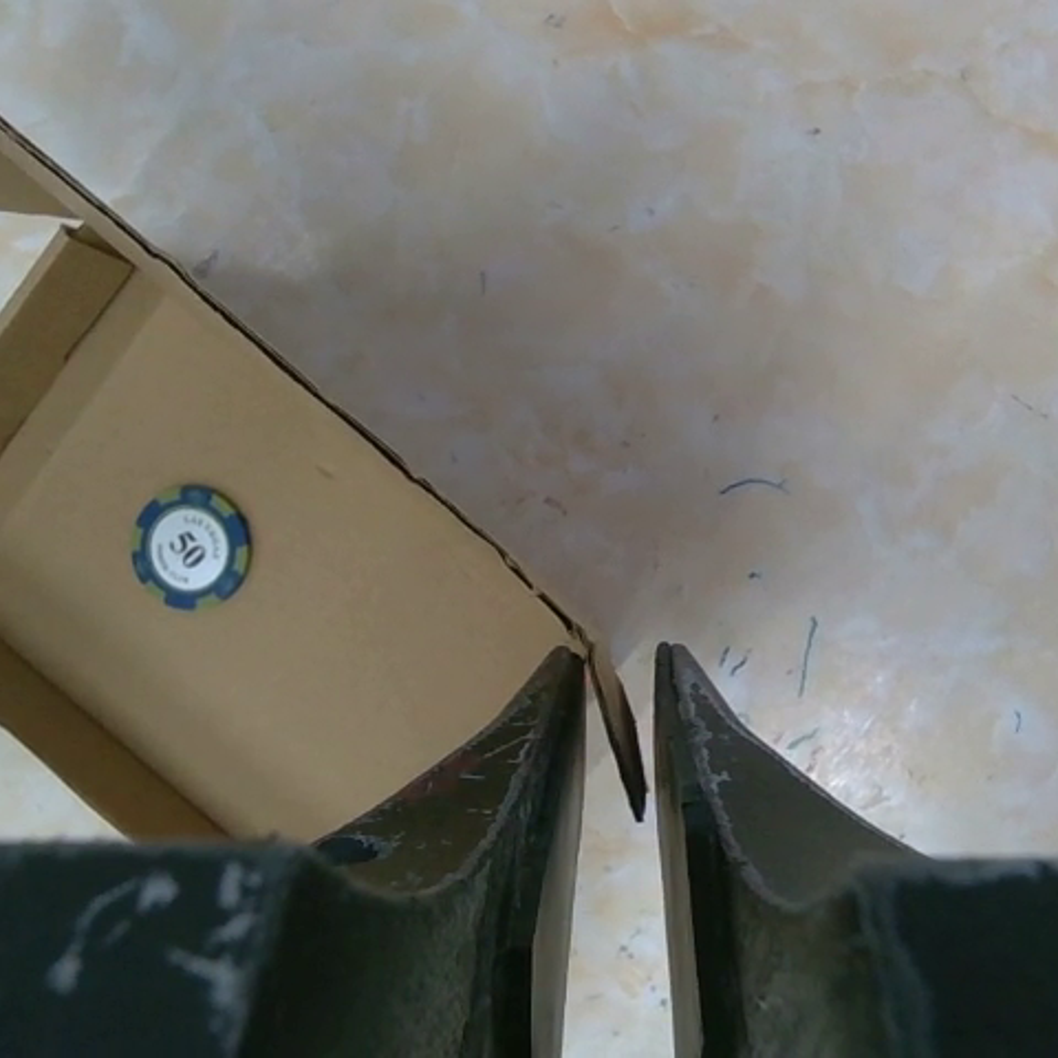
How wide do my fingers need to spread to hold the round blue-and-white chip? Tell me briefly. Somewhere near 0.039 m.
Checking: how far is the plain brown corrugated-cardboard box from my camera right now? Tell me briefly. 0.308 m, roughly.
Give me the range from the camera to the round blue-and-white chip. Tell me briefly. The depth is 0.304 m.
